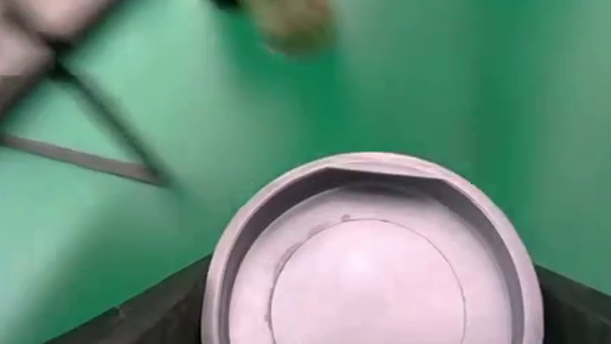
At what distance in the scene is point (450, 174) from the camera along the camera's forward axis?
0.089 meters

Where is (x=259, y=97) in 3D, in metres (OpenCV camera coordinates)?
(-0.035, -0.058, 0.350)

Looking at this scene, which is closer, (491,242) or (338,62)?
(491,242)

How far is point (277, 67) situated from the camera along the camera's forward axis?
36.8 centimetres

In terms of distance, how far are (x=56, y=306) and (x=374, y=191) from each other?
0.261 metres

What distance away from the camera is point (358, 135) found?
0.985ft

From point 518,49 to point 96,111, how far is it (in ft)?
1.140

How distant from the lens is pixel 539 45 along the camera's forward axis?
0.315 m

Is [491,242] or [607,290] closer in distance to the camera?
[491,242]

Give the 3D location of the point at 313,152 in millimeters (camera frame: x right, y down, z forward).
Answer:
(5, -13, 301)

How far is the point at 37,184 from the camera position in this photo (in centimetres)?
35.4

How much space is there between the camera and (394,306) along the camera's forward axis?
83mm

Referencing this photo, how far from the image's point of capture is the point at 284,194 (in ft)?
0.304

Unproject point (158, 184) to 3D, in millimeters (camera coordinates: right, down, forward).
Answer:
(-104, 10, 318)

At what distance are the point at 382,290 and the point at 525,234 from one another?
17.6 cm

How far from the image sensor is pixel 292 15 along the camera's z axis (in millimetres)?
339

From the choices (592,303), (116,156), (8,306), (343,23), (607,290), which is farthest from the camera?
(343,23)

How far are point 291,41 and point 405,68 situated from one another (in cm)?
9.4

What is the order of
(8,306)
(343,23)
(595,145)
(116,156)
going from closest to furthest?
(595,145), (8,306), (116,156), (343,23)

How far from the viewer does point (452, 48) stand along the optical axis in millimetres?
332

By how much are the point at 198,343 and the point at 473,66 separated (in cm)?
29.1

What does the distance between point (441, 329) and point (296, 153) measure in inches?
9.03

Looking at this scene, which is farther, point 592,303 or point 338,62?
point 338,62
